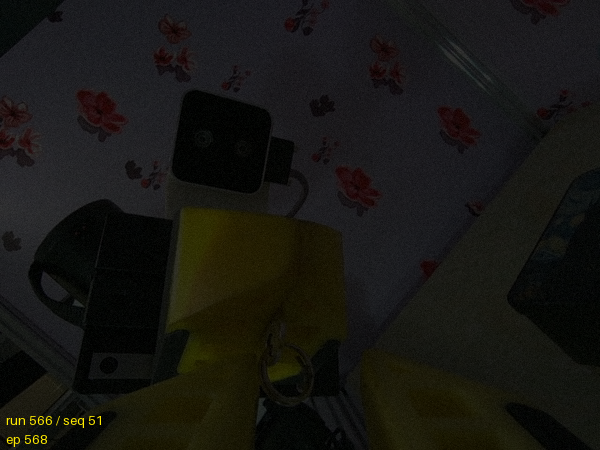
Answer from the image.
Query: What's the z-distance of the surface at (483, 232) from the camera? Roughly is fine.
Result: 671 mm
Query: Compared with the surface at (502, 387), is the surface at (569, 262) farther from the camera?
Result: no
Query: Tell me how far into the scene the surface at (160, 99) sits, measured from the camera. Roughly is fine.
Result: 763 mm
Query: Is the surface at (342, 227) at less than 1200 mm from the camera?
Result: yes
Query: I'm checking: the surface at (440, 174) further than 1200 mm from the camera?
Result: no
